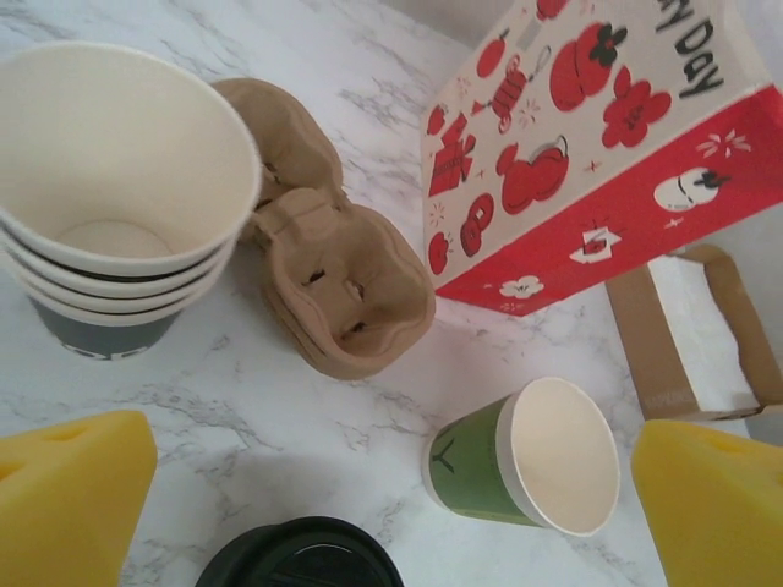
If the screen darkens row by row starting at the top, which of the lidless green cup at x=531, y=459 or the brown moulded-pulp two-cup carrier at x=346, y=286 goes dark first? the brown moulded-pulp two-cup carrier
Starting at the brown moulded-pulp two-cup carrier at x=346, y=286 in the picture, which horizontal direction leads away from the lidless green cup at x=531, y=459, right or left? left
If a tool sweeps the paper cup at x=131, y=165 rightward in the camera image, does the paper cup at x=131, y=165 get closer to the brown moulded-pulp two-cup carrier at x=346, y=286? yes
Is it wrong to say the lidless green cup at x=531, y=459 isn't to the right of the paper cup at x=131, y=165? yes
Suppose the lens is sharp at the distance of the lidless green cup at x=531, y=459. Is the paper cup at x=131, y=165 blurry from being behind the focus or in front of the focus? in front of the focus
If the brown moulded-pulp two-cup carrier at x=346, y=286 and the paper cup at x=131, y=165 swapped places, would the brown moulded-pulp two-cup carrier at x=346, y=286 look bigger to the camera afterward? yes
